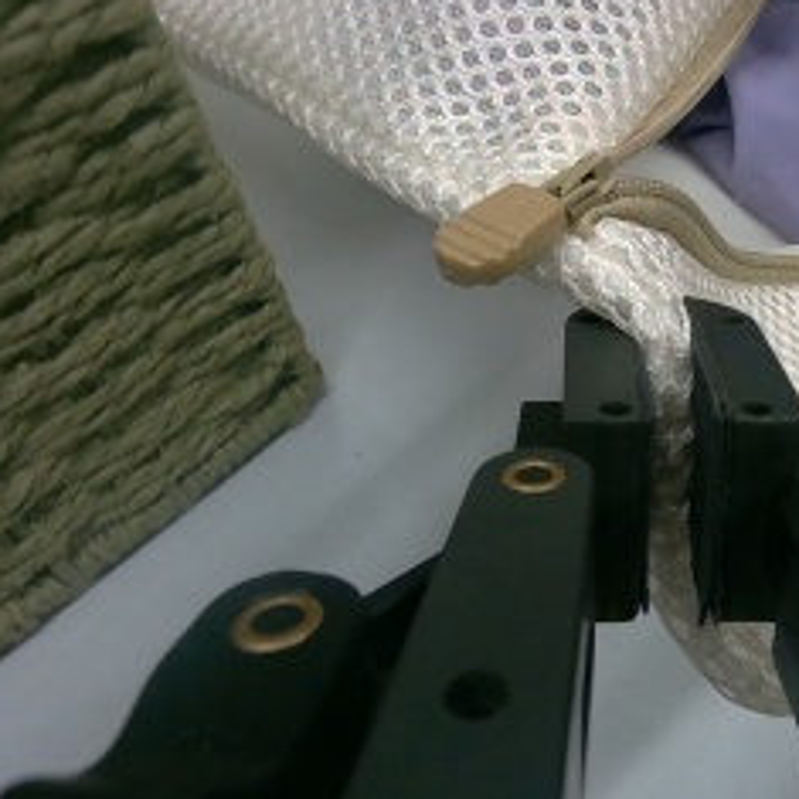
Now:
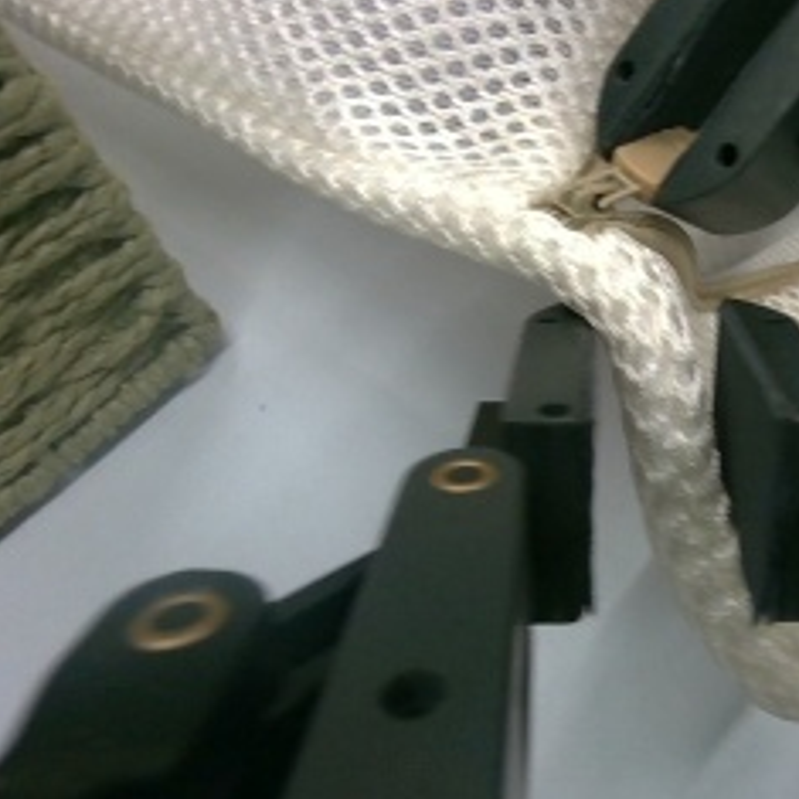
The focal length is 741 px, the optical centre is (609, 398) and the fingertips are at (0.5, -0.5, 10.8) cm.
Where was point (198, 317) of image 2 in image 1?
[308, 370]
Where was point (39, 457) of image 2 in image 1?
[167, 489]
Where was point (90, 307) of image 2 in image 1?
[227, 359]
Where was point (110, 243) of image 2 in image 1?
[253, 305]
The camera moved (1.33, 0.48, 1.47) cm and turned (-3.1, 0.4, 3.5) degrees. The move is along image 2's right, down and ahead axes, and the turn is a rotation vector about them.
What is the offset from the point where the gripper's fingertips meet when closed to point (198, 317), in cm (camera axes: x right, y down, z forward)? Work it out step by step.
In image 1: (308, 370)
Lens distortion: small
Corrected for the turn = (308, 370) rotated by (3.1, -0.4, -3.5) degrees = (299, 348)
Shift in x = 299 - 198 = 101 px
Pixels from centre = 299 - 609 = -310 px
Depth = (focal length · move right - pixels from centre · move ahead) / shift = (741 · 1.33 - (-310) · 1.47) / 101 = (985.53 - (-455.7)) / 101 = 1441.23 / 101 = 14.3 cm
Right of the camera = (x - centre x) · depth / focal length = (198 - 609) · 14.3 / 741 = -7.9 cm
Down from the camera = (y - centre y) · depth / focal length = (317 - 398) · 14.3 / 741 = -1.6 cm
Offset = (right, down, depth) - fingertips = (-7.9, -1.6, 14.3) - (0.5, -0.5, 10.8) = (-8.4, -1.1, 3.5) cm
Would the fingertips close on that exact spot? no
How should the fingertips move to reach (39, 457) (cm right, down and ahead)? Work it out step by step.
In image 1: (167, 489)
Lens distortion: small
Corrected for the turn = (167, 489) rotated by (3.1, -0.4, -3.5) degrees = (168, 476)
Shift in x = 168 - 39 = 129 px
Pixels from centre = 168 - 609 = -441 px
Depth = (focal length · move right - pixels from centre · move ahead) / shift = (741 · 1.33 - (-441) · 1.47) / 129 = (985.53 - (-648.27)) / 129 = 1633.8 / 129 = 12.7 cm
Right of the camera = (x - centre x) · depth / focal length = (39 - 609) · 12.7 / 741 = -9.8 cm
Down from the camera = (y - centre y) · depth / focal length = (457 - 398) · 12.7 / 741 = 1.0 cm
Offset = (right, down, depth) - fingertips = (-9.8, 1.0, 12.7) - (0.5, -0.5, 10.8) = (-10.3, 1.5, 1.9) cm
Would the fingertips close on that exact spot? no
